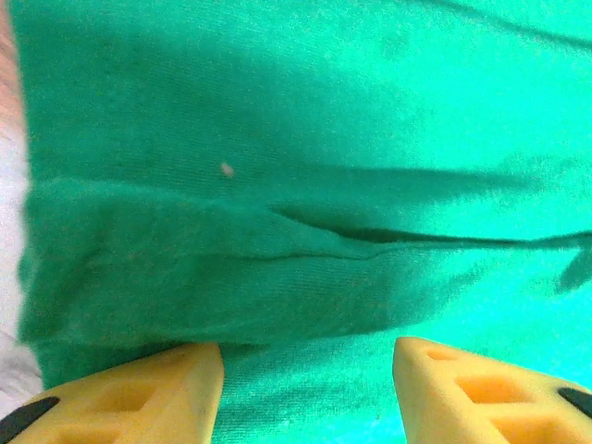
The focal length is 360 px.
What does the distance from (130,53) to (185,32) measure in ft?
0.041

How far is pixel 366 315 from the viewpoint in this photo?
0.096m

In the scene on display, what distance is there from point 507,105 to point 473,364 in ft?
0.252

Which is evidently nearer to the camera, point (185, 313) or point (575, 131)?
point (185, 313)

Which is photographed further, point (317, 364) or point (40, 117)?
point (317, 364)

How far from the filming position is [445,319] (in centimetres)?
10.6

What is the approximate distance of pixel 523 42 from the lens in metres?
0.103

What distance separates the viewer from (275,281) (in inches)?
3.41

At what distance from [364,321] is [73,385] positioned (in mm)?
67

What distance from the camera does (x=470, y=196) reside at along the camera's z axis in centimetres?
10.1

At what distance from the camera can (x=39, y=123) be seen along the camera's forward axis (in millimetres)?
75

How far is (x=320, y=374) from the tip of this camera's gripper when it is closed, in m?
0.009

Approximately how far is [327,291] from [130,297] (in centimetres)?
4.6

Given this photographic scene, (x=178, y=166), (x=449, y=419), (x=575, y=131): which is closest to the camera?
(x=449, y=419)

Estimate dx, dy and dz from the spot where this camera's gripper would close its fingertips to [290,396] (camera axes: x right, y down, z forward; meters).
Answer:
(-0.004, 0.012, 0.002)

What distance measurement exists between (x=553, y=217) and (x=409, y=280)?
0.054 m

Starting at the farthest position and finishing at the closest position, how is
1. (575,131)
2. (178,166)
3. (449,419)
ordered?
1. (575,131)
2. (178,166)
3. (449,419)

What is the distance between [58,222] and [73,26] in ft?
0.133

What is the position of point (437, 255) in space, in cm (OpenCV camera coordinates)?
(3.8, 0.9, 9.9)

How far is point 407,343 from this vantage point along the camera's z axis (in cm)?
8.5

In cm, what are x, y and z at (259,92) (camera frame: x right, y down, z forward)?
(-0.9, -3.1, 8.5)

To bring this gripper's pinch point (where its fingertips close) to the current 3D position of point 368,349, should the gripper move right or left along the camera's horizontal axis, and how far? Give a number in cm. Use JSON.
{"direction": "right", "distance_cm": 1.8}

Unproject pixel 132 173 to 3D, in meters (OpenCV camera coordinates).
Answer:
(-0.037, -0.011, 0.080)

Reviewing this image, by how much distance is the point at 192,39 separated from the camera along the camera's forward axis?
0.079 meters

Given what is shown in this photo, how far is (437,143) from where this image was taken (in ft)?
0.331

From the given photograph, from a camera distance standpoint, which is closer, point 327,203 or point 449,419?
point 449,419

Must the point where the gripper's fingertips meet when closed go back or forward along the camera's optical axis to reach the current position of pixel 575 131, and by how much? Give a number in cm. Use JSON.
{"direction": "forward", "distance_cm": 1.9}
